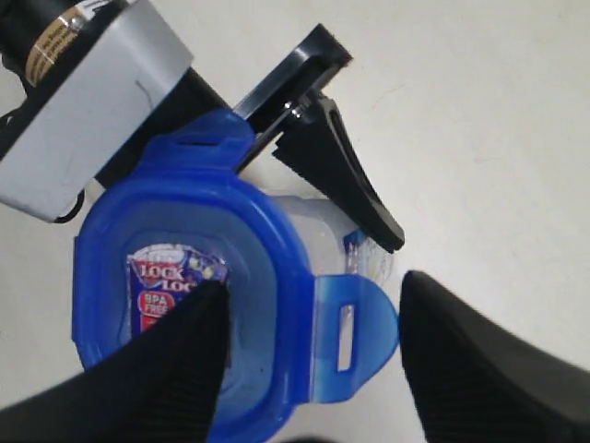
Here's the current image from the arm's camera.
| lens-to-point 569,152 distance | 32.5 cm |
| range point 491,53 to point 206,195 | 29.5 cm |
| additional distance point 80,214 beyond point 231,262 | 23.3 cm |
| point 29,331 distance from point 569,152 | 41.7 cm |
